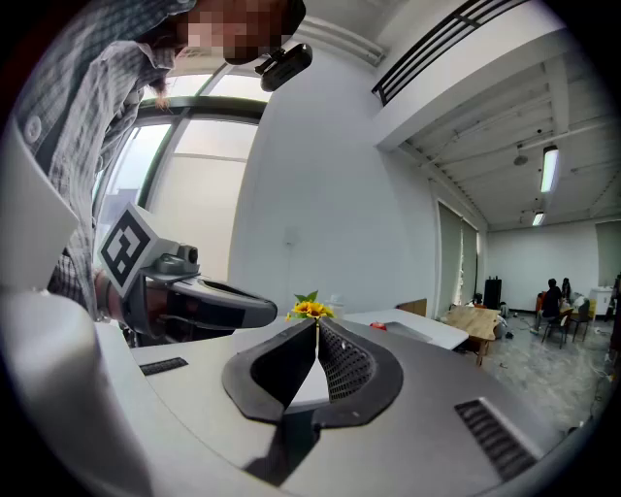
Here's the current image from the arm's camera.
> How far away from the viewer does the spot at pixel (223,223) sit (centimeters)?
109.1 cm
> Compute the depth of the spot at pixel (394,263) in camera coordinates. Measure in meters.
1.311 m
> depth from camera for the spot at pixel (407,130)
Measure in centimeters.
105.0 cm
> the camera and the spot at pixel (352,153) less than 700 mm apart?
Nope
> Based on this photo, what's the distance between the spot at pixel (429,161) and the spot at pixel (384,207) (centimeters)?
120.0 cm
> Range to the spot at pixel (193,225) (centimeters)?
101.1 cm
